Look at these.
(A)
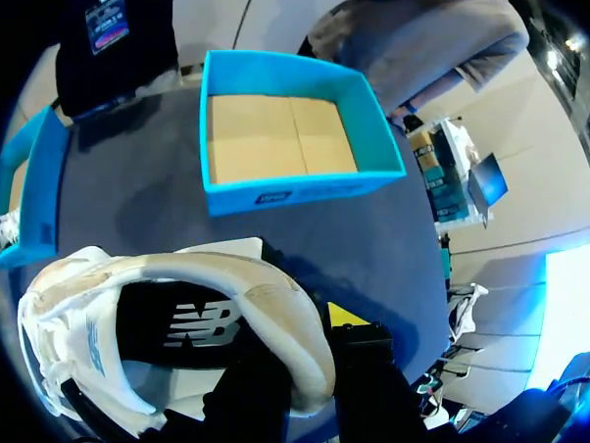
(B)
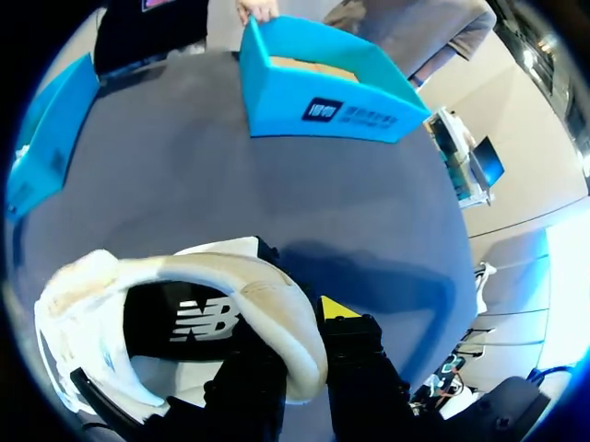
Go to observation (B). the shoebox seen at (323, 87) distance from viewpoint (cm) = 21
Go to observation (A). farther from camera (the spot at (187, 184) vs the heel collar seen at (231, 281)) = spot at (187, 184)
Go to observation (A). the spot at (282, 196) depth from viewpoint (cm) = 34
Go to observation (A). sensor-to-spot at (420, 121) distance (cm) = 184
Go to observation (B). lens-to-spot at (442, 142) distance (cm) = 114
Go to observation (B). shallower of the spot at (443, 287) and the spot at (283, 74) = spot at (283, 74)
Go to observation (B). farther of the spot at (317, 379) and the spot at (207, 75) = spot at (207, 75)
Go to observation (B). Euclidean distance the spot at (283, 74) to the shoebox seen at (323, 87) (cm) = 6
